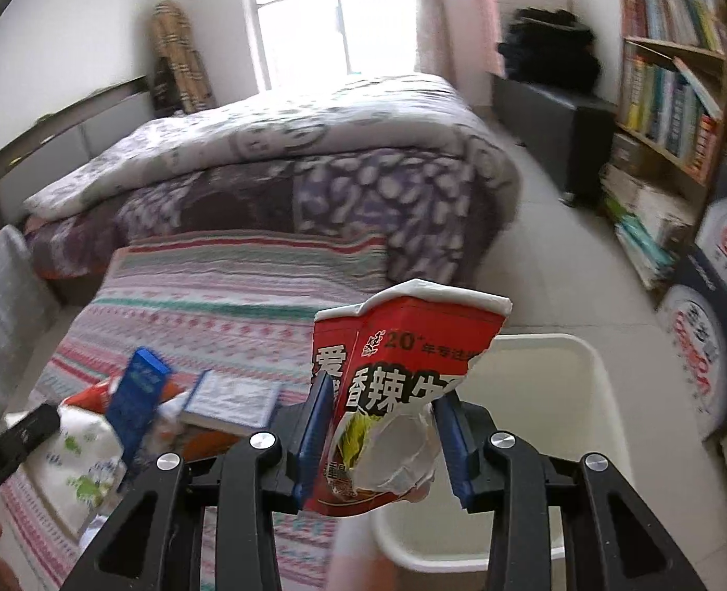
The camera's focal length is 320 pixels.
Figure out whether the spot at column 142, row 402 or the red snack bag at pixel column 400, row 378 is nearer the camera. Format: JSON
Answer:
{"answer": "red snack bag at pixel column 400, row 378"}
Figure out whether the white bin at pixel column 567, row 404 or the spot at column 411, row 179 is nearer the camera. Format: JSON
Answer:
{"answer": "white bin at pixel column 567, row 404"}
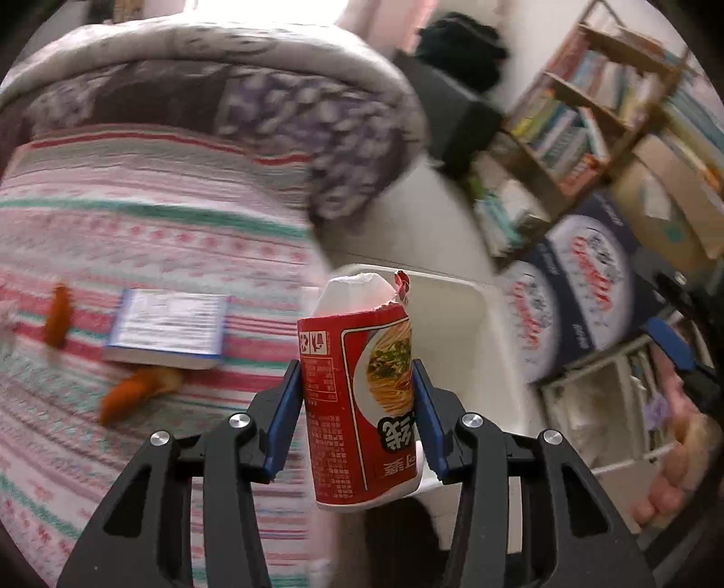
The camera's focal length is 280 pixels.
Figure out whether the red noodle cup at pixel column 362, row 398 or the striped cloth at pixel column 136, row 235 is nearer the camera. Format: JSON
Answer:
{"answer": "red noodle cup"}
Figure out whether the spot at column 219, row 200 or the spot at column 471, row 317 is nearer the camera. Format: JSON
Answer:
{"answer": "spot at column 219, row 200"}
